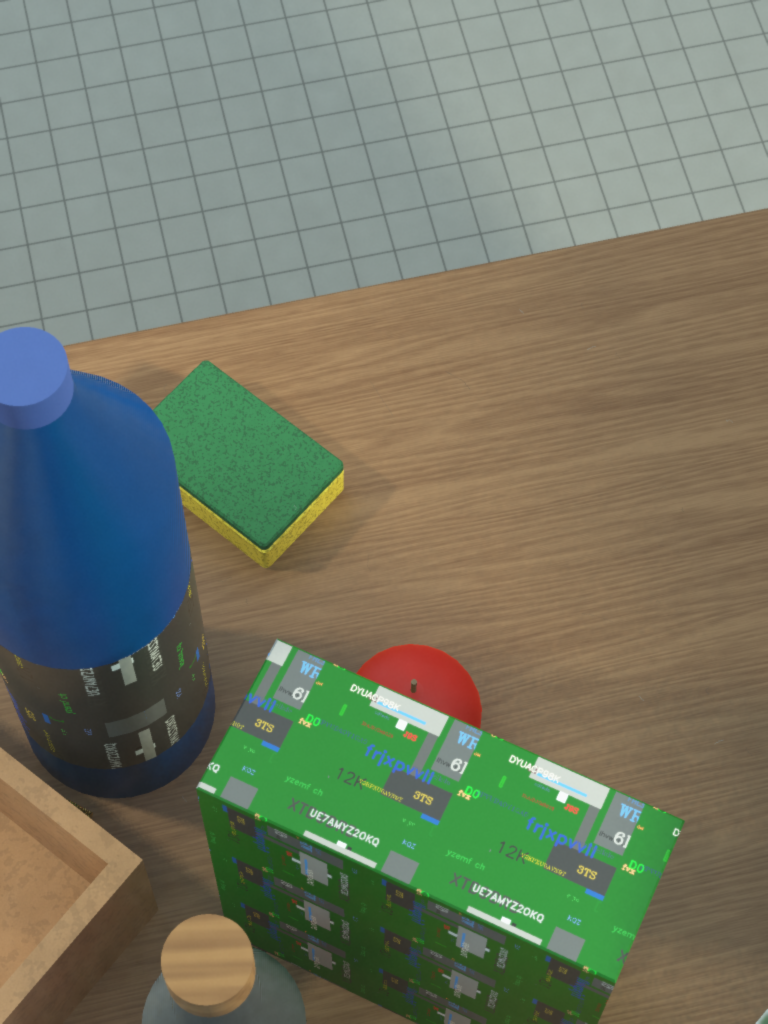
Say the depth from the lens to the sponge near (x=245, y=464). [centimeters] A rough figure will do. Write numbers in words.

one hundred centimetres

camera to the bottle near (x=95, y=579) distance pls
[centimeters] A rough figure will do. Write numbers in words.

seventy-five centimetres

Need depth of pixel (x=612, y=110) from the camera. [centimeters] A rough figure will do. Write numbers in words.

one hundred ninety-two centimetres

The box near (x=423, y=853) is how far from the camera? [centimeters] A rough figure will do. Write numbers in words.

seventy-four centimetres

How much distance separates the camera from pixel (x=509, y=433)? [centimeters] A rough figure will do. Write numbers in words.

one hundred three centimetres

